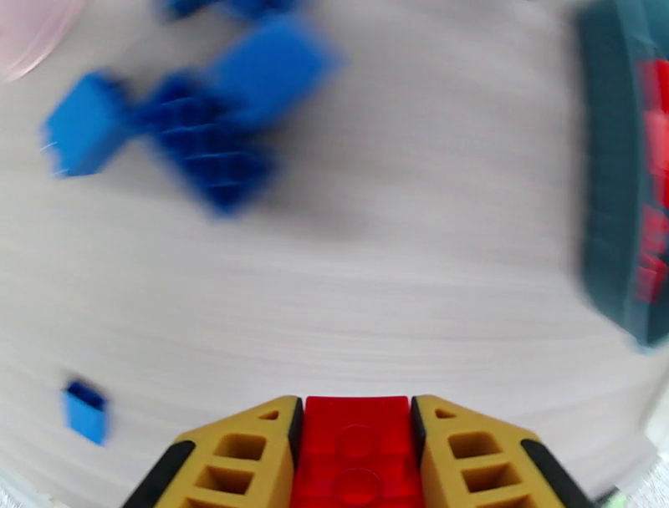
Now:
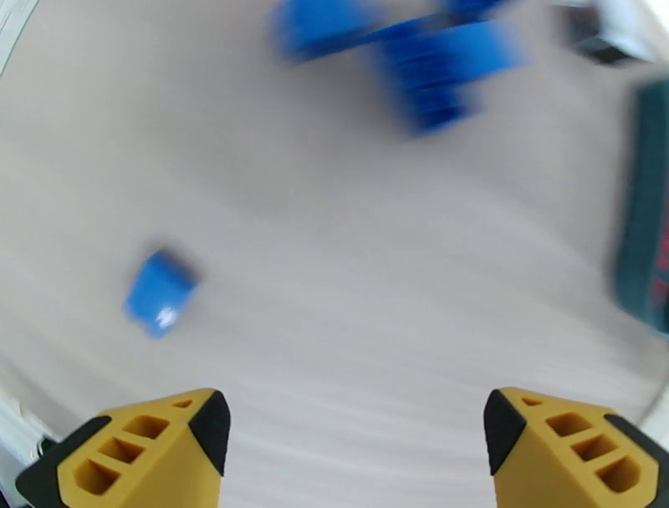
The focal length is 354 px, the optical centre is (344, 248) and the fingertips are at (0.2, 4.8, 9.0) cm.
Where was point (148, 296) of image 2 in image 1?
[80, 421]
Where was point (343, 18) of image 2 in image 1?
[97, 119]
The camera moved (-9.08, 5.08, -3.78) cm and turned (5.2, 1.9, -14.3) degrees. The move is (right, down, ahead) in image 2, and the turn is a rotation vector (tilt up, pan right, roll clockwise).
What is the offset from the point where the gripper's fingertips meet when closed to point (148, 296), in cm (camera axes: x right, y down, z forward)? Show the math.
Match in image 1: (80, 421)
Lens distortion: too large to triangulate
Estimated depth ~ 17.2 cm
Right of the camera ~ -11.0 cm
Down from the camera ~ 2.7 cm
Offset = (right, down, depth) - fingertips = (-11.0, 2.7, 17.2) - (0.2, 4.8, 9.0) = (-11.2, -2.1, 8.2) cm
Between the fingers? no
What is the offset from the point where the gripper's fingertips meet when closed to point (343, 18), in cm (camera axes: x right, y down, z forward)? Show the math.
Match in image 1: (97, 119)
Lens distortion: too large to triangulate
Estimated depth ~ 14.9 cm
Right of the camera ~ -0.1 cm
Down from the camera ~ -11.6 cm
Offset = (right, down, depth) - fingertips = (-0.1, -11.6, 14.9) - (0.2, 4.8, 9.0) = (-0.3, -16.4, 5.9) cm
Between the fingers? no
